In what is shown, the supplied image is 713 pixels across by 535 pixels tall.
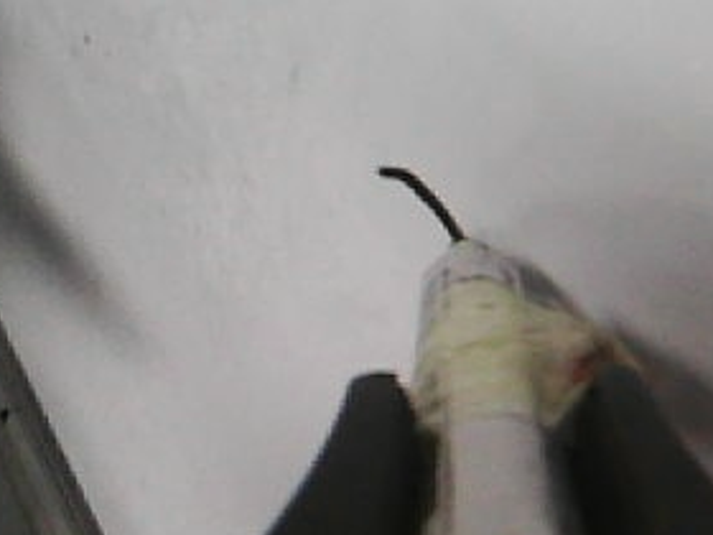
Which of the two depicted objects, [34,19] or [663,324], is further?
[34,19]

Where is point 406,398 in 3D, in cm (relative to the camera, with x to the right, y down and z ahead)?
(0.4, 1.1, 10.9)

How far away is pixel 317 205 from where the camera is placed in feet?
0.748

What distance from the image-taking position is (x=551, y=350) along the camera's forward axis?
12.4 cm

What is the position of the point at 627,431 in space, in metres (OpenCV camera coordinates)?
(0.021, 0.013, 0.099)

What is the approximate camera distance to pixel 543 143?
0.191 m

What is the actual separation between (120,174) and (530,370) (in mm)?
181

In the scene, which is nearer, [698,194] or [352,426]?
[352,426]

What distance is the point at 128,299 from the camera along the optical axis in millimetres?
284

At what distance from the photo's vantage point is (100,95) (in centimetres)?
28.3

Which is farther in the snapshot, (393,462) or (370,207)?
(370,207)

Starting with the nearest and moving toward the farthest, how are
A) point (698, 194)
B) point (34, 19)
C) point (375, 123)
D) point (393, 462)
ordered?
point (393, 462), point (698, 194), point (375, 123), point (34, 19)

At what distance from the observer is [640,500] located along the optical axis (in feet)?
0.290

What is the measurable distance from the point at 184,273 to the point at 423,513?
17.6 centimetres

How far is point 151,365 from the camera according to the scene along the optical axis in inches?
11.01

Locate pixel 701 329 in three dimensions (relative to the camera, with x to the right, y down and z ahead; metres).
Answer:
(0.049, 0.009, 0.175)

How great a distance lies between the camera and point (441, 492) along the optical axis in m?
0.096

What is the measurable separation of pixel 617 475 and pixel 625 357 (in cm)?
9.3

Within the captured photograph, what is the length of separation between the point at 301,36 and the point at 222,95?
0.089ft

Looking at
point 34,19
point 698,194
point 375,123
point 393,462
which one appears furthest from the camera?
point 34,19

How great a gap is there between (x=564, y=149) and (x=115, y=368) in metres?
0.139

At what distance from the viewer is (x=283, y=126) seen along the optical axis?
23.1 centimetres

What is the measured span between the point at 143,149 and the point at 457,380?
0.566 feet
